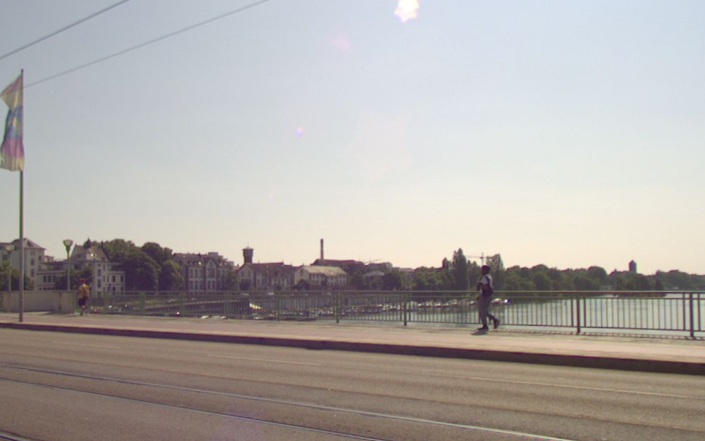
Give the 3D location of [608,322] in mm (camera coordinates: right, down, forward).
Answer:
(6393, 2569, 18757)

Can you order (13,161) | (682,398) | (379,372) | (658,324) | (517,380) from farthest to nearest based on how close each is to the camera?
(13,161) > (658,324) > (379,372) > (517,380) > (682,398)

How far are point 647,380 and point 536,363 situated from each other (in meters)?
2.83

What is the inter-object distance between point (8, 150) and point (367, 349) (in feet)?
57.5

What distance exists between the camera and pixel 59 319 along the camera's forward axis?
28.3 m

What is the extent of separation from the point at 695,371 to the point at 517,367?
9.29 feet

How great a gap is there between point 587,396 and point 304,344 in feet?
28.4

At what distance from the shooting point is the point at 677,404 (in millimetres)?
9231

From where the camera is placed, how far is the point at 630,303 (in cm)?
1853

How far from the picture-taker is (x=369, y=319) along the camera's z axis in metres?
22.1

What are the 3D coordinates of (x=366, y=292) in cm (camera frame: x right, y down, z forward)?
(38, 228, 2238)

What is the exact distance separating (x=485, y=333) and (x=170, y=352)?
8355 millimetres

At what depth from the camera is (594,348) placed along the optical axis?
1521 centimetres

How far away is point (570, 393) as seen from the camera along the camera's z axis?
385 inches

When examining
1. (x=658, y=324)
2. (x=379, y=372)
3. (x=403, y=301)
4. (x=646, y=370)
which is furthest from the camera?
(x=403, y=301)

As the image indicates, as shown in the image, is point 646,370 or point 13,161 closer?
point 646,370

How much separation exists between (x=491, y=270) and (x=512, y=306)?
46.1 inches

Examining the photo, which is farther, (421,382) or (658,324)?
(658,324)

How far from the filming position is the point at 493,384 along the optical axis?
10.9m

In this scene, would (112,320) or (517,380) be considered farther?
(112,320)

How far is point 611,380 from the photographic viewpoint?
11.6 m

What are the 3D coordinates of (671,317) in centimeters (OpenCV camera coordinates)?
(752, 231, 1798)

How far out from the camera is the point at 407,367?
13.3m
